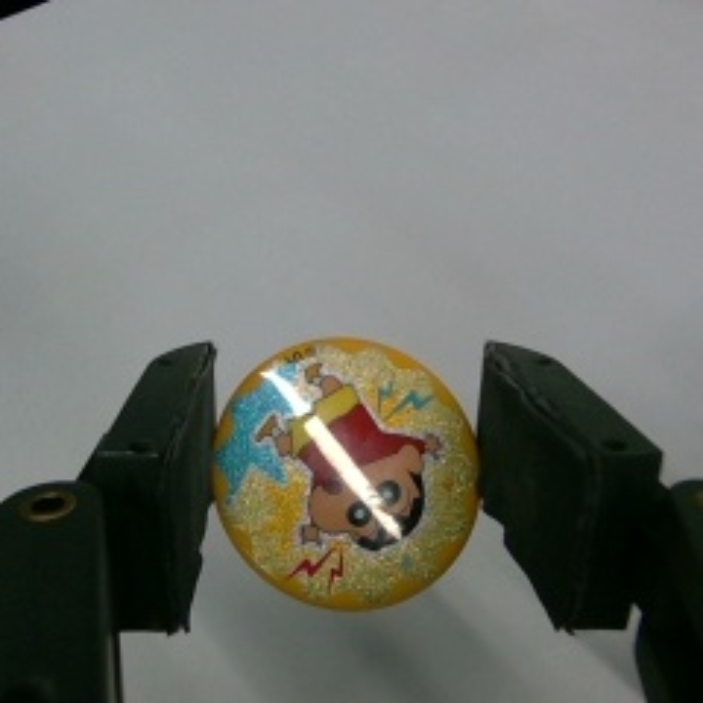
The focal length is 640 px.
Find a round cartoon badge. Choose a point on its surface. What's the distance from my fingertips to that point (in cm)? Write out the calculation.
Where the fingertips would meet: pixel (345, 388), depth ≈ 11.2 cm
Round cartoon badge: pixel (344, 446), depth ≈ 8.8 cm
Forward = object depth − fingertip depth = 8.8 − 11.2 = -2.4 cm
Right of the fingertips ≈ -0.2 cm
Down from the fingertips ≈ 0.7 cm
Total distance = √(forward² + right² + down²) = √((-2.4)² + (-0.2)² + 0.7²) = 2.5 cm
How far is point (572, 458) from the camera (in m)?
0.07
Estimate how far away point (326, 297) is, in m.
0.19
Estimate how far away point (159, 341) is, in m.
0.18
